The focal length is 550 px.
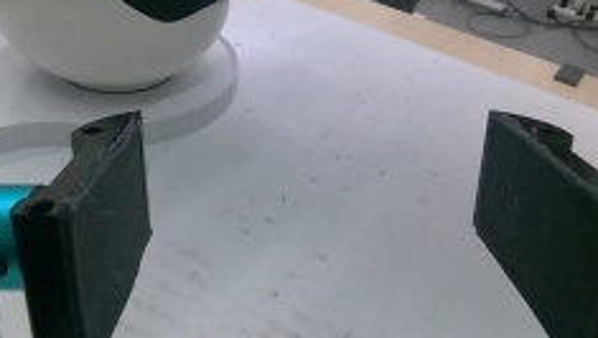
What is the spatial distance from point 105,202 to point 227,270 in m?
0.160

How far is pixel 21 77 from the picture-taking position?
12.03 inches

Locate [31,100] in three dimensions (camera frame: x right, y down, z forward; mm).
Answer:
(-146, -38, 291)

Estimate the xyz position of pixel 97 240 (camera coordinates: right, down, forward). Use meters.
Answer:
(-0.030, 0.011, 0.081)

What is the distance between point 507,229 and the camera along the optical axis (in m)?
0.103

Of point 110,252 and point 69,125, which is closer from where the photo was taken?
point 110,252

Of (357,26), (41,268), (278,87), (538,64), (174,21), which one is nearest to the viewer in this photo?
(41,268)

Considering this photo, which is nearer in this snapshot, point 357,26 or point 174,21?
point 174,21

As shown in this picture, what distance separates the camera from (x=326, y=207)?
0.931ft

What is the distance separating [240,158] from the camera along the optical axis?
30.3 cm

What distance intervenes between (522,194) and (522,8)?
2.758 metres

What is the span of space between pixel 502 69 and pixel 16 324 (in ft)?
1.403

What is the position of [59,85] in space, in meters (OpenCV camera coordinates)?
(-0.137, -0.048, 0.306)

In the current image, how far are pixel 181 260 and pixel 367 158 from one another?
0.132m

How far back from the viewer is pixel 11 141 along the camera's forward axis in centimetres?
27.3

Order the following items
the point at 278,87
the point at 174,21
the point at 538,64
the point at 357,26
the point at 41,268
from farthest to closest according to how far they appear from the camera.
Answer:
1. the point at 538,64
2. the point at 357,26
3. the point at 278,87
4. the point at 174,21
5. the point at 41,268

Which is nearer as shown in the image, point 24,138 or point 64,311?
point 64,311

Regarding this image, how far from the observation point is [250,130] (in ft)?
1.074

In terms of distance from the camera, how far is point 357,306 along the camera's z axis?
237 millimetres

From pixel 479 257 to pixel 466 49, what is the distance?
0.292m

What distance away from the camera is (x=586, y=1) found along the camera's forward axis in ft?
8.758

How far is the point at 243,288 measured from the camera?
9.17 inches

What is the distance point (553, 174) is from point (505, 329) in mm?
174
